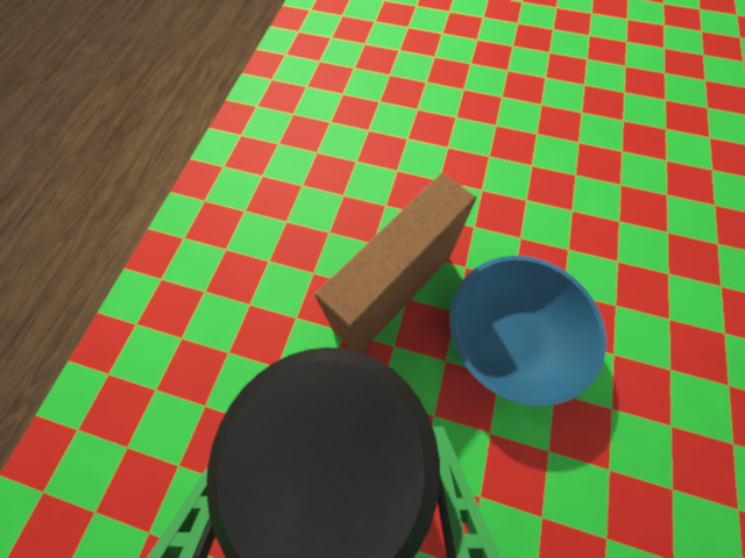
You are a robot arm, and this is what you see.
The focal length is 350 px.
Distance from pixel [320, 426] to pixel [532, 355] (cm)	17.2
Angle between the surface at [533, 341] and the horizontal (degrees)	0
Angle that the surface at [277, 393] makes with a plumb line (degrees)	90
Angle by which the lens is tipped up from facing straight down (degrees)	22
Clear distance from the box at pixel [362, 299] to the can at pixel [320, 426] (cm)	1.9
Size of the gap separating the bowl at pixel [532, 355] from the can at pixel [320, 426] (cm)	4.3
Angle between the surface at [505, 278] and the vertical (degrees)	34
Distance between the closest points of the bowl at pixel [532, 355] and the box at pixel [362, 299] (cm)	1.8
